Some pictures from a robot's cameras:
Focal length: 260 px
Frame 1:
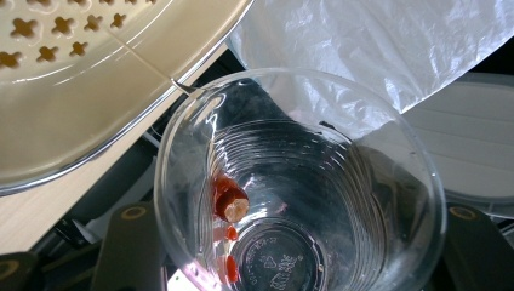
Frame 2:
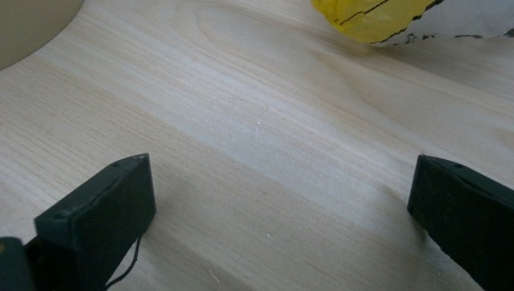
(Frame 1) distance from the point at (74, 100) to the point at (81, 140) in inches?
0.8 in
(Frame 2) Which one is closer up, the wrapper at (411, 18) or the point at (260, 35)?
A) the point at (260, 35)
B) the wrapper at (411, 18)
B) the wrapper at (411, 18)
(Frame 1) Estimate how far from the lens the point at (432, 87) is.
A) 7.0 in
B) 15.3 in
A) 7.0 in
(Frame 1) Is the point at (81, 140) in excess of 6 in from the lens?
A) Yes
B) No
B) No
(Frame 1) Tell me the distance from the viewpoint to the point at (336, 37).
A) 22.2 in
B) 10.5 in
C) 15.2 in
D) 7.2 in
D) 7.2 in
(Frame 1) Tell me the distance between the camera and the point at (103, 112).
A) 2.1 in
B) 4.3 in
B) 4.3 in
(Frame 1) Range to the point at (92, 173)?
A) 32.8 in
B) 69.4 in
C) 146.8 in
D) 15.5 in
D) 15.5 in
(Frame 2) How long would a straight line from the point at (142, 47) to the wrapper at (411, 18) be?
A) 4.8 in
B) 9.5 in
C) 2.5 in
A) 4.8 in
